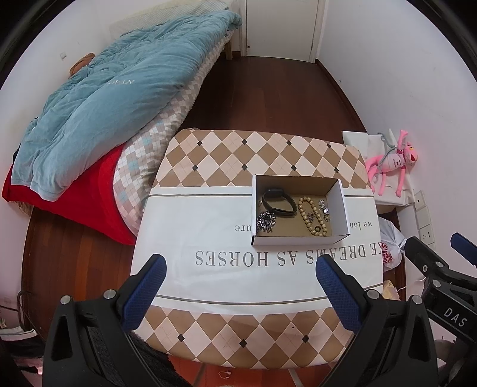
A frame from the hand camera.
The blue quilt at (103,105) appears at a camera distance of 34.3 centimetres.
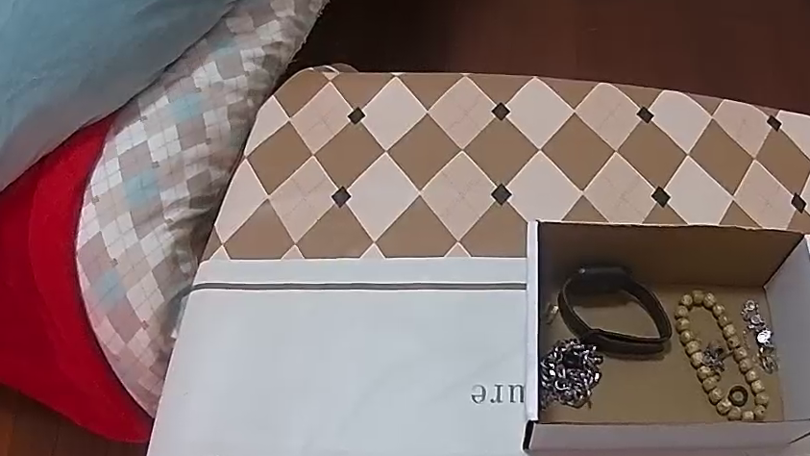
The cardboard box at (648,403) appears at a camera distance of 35.8 centimetres.
